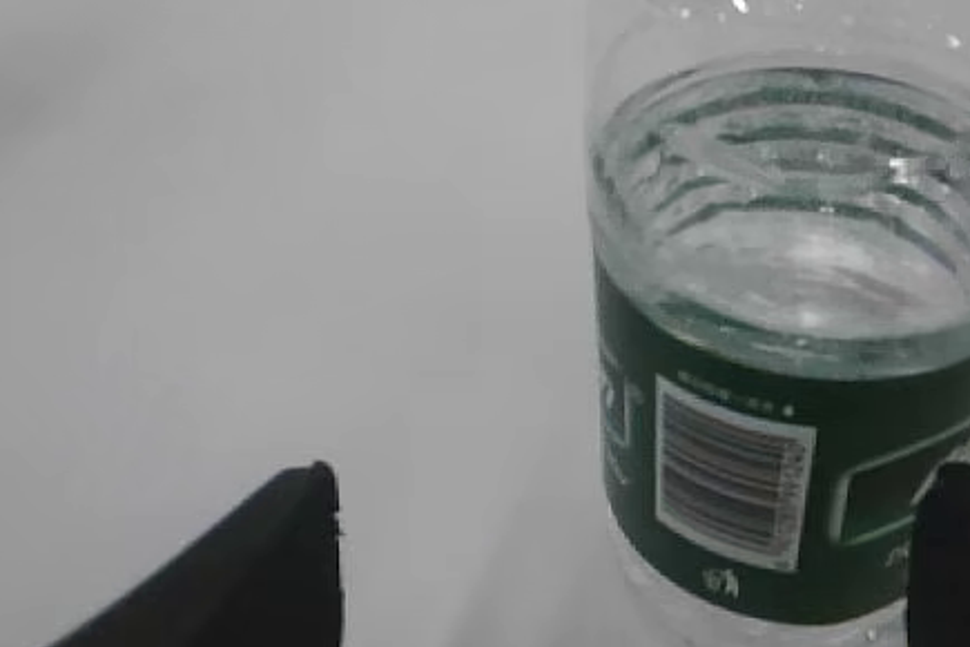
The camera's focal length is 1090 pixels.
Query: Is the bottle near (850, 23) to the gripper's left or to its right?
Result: Should be right.
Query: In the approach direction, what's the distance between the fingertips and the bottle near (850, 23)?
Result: Around 0.237 metres forward.
